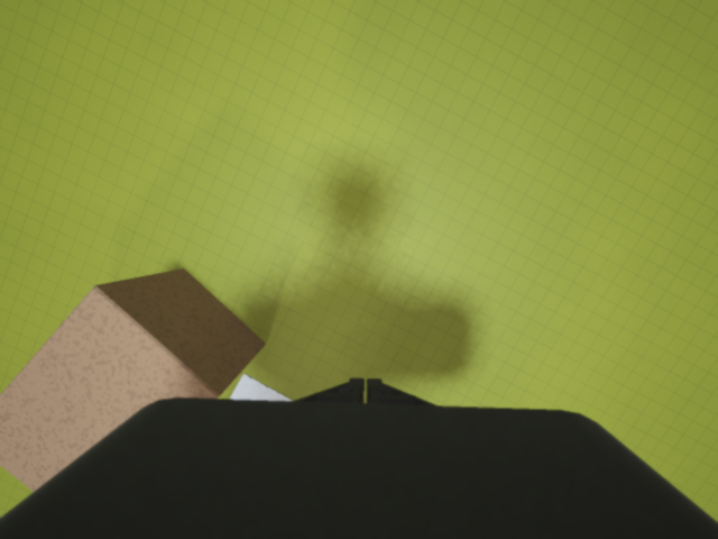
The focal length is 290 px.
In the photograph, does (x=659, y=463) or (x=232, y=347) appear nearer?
(x=232, y=347)

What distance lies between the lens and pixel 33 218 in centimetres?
16.9

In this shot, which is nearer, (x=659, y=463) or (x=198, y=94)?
(x=198, y=94)

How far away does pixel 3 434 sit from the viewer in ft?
0.398

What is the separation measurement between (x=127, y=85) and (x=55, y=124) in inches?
1.85

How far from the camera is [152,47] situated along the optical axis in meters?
0.157

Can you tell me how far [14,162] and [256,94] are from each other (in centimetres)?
14.5

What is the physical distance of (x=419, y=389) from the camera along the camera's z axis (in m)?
0.178

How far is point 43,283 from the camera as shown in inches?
6.84

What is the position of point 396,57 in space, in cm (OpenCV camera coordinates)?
(2.0, -11.3, 15.5)

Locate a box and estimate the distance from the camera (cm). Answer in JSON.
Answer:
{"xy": [118, 367], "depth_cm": 11.7}

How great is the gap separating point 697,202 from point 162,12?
1.018 feet

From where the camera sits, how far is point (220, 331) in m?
0.150

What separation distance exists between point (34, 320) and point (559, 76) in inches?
13.15

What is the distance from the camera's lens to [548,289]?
0.169 m

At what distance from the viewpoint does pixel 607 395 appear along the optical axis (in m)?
0.176

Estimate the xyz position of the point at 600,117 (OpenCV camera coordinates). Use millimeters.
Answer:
(131, -82, 157)
